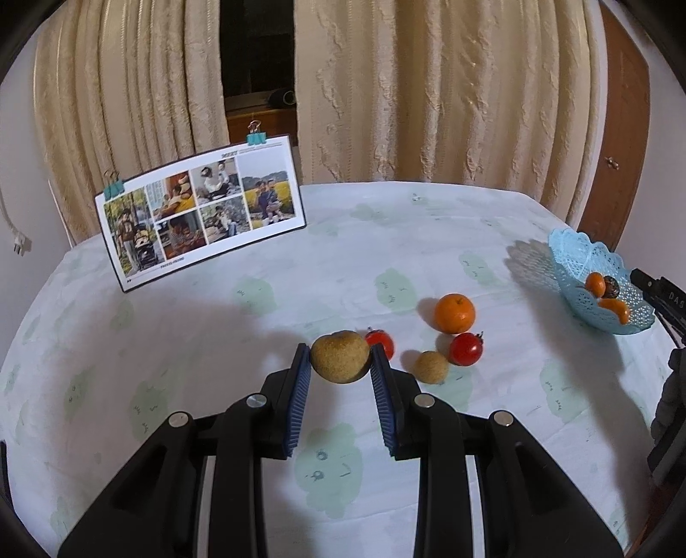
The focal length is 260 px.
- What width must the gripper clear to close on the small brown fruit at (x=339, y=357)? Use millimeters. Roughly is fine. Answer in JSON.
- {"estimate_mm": 26}
